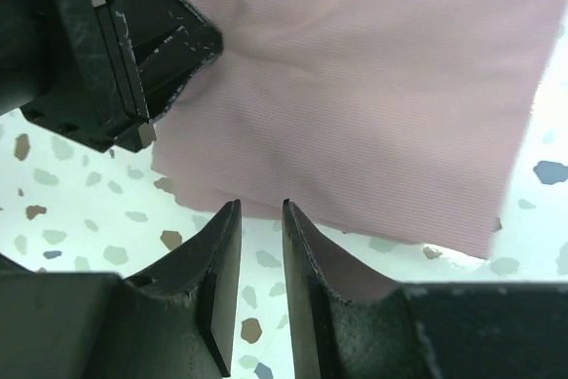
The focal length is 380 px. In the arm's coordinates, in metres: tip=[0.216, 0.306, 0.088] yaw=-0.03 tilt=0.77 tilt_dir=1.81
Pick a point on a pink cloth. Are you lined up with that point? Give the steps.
Pink cloth: pixel (365, 97)
Where the gripper would land if lowered straight down: (293, 179)
Gap right in the image ≈ 0.039 m
Gap up in the image ≈ 0.045 m
Image right, in the arm's axes = (cos(yaw), sin(yaw)) = (cos(-0.03), sin(-0.03)) = (1.000, -0.030)
Image up, in the arm's axes = (-sin(yaw), cos(yaw)) = (0.030, 1.000)
Move = gap right × image right + gap up × image up = 0.039 × (1.000, -0.030) + 0.045 × (0.030, 1.000) = (0.040, 0.044) m
New position = tip + move = (0.216, 0.306) + (0.040, 0.044) = (0.256, 0.350) m
Distance to move = √(0.040² + 0.044²) = 0.059 m
Lined up (within 0.02 m)? 0.059 ≥ 0.02, so no
